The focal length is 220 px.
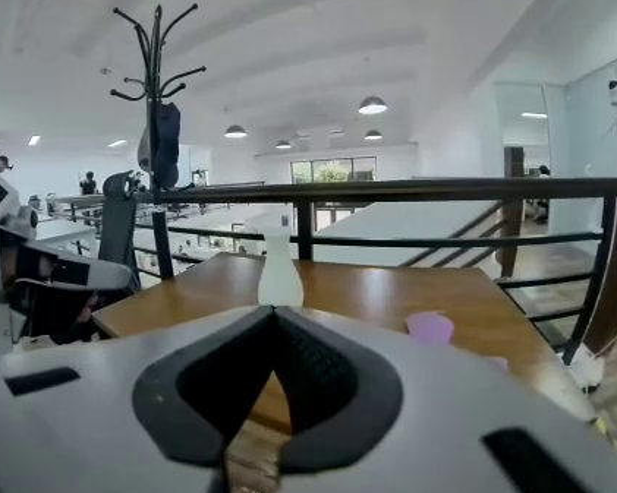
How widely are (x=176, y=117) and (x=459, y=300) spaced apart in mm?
974

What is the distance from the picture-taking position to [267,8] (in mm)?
1993

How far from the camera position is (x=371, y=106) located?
3.36m

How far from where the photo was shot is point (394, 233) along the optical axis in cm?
217.7

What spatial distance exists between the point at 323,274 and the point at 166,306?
0.48 metres

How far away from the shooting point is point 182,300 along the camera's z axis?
55.7 cm

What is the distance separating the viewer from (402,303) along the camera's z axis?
556 mm

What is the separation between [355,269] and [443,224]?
1739mm

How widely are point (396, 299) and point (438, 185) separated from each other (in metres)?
0.45

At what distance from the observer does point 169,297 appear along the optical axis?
0.56 metres

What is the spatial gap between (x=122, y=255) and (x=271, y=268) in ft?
3.38

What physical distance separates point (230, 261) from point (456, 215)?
2.11 meters

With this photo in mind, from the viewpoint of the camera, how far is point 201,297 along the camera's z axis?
23.01 inches

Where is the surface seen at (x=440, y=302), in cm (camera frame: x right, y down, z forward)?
(33.4, 14.9, 54.3)

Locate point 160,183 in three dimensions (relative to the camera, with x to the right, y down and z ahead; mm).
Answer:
(-465, -186, 577)

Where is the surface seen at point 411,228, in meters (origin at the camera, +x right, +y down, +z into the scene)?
(1.007, -0.146, 2.129)

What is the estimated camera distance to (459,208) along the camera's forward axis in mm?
1985

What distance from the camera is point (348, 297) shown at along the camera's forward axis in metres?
0.60
